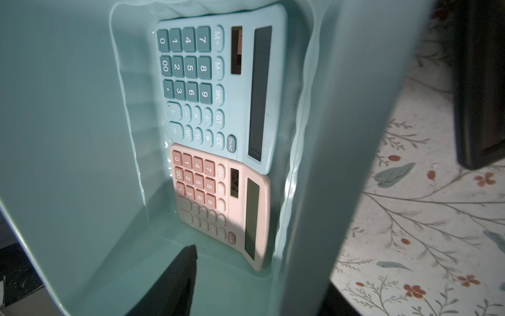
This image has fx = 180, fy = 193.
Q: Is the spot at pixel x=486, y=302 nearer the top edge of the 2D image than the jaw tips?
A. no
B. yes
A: A. no
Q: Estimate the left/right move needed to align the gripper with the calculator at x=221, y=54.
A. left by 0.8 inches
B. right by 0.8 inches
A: A. left by 0.8 inches
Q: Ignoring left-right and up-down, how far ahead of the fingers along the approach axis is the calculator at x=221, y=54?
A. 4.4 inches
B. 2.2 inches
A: A. 4.4 inches
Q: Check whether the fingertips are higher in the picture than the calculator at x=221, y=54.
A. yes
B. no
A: B. no
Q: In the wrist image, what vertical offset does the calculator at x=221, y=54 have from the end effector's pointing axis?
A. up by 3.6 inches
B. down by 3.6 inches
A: A. up by 3.6 inches
